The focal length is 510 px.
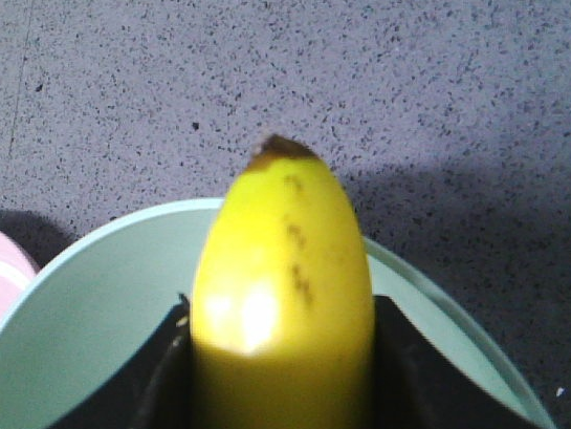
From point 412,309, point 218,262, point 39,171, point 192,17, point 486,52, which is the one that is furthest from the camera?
point 39,171

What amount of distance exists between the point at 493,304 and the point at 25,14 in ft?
1.175

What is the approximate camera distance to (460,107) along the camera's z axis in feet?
0.746

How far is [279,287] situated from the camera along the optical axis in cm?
9.0

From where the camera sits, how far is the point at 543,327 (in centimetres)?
19.9

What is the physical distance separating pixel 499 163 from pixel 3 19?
356 millimetres

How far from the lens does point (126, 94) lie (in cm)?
30.8

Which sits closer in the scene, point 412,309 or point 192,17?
point 412,309

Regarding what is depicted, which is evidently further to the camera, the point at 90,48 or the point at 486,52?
the point at 90,48

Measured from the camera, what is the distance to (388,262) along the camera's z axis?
0.131 meters

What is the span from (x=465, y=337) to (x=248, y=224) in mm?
63

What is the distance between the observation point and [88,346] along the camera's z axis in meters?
0.212

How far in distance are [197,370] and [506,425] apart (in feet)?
0.175

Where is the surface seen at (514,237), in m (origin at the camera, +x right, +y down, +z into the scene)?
(0.091, 0.009, 0.209)

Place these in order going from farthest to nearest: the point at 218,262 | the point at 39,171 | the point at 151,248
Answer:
1. the point at 39,171
2. the point at 151,248
3. the point at 218,262

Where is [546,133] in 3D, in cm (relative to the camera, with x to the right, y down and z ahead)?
(10.6, -3.3, 21.2)

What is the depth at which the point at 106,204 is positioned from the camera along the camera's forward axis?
0.973 ft

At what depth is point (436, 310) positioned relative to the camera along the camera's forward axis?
128 mm

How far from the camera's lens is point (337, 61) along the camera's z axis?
256 millimetres

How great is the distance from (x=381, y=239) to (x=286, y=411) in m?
0.150

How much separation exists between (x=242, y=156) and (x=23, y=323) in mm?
129

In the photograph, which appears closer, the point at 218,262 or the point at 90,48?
the point at 218,262

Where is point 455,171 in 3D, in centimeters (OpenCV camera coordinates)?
(7.3, -1.9, 22.3)
